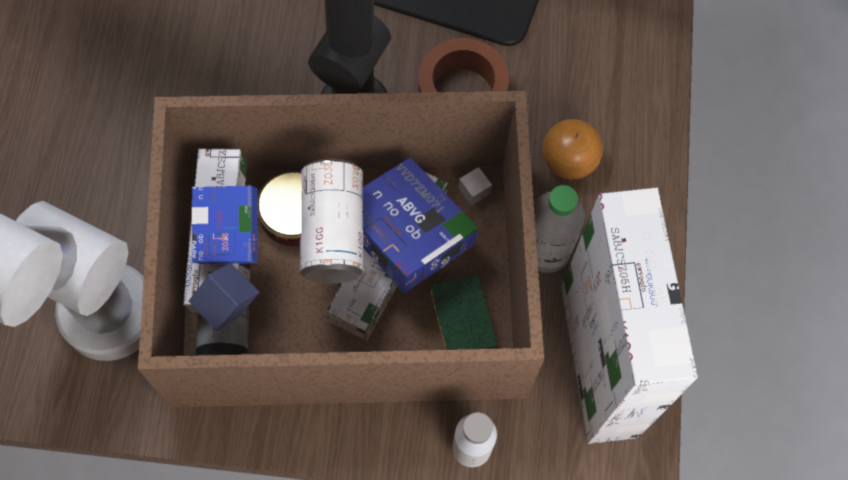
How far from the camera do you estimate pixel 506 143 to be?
1334 millimetres

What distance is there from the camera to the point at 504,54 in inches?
57.09

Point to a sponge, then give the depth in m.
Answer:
(463, 314), 1.296 m

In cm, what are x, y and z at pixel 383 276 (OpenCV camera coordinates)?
(-4.6, 4.1, 129.6)

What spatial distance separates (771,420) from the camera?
2.063m

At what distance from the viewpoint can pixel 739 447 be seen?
6.707 ft

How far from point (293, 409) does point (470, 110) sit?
0.387 meters

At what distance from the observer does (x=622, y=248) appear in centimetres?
106.1

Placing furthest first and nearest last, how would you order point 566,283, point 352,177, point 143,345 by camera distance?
point 566,283 → point 352,177 → point 143,345

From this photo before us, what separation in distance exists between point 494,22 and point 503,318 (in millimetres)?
391

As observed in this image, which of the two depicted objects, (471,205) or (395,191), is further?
(471,205)

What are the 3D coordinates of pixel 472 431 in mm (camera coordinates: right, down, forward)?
(49, 195, 1165)

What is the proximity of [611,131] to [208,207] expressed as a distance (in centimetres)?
51.1

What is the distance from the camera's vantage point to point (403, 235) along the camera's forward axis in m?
1.253

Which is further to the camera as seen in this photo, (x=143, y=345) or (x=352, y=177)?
(x=352, y=177)

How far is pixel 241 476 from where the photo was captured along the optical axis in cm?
201.0

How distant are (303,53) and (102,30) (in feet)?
0.845

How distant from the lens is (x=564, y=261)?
1.326m
